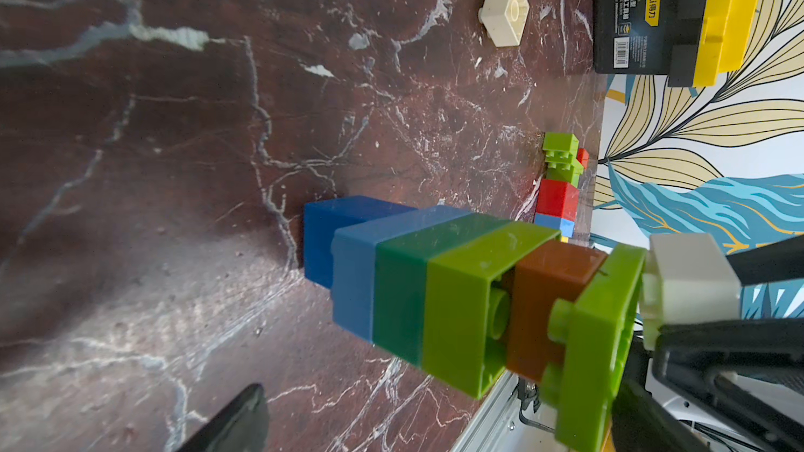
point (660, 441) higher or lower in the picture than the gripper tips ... lower
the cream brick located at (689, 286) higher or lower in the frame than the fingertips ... higher
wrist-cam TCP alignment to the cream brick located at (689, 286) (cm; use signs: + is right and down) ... (7.2, -1.8)
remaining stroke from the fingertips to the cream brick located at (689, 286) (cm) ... 1.9
